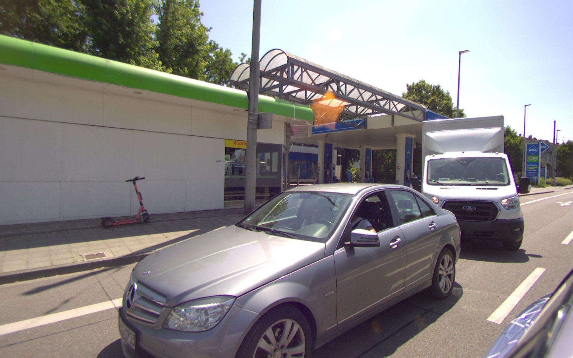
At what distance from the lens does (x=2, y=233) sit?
6.11 meters

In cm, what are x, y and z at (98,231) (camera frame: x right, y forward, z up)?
(-422, 678, -124)

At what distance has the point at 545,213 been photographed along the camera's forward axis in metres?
12.9

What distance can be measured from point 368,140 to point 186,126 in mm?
24955

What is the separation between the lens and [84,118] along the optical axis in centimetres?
768

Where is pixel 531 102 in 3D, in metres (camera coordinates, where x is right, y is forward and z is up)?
(30.59, 36.34, 8.64)

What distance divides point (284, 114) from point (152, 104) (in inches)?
170

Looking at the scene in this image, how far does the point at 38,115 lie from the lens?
7081 mm

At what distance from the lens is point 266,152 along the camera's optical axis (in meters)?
17.4

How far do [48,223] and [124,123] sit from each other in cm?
302

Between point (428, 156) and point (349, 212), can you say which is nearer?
point (349, 212)

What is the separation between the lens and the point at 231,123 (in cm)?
1050

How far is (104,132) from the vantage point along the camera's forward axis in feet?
26.3

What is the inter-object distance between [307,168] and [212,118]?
28.2 meters

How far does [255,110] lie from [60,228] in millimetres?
5963

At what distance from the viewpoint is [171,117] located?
9.15 meters

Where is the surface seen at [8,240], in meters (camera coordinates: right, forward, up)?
(-5.40, 5.85, -1.23)

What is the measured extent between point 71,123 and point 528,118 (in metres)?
46.5

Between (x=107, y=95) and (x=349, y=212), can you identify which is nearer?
(x=349, y=212)

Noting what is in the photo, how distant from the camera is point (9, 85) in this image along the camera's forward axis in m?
6.74

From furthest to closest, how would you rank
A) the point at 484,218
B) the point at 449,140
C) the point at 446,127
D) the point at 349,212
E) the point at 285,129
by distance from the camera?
the point at 285,129 > the point at 446,127 > the point at 449,140 > the point at 484,218 > the point at 349,212

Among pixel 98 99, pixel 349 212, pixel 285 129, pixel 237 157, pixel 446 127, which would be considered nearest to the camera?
pixel 349 212

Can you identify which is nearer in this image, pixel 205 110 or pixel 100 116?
pixel 100 116
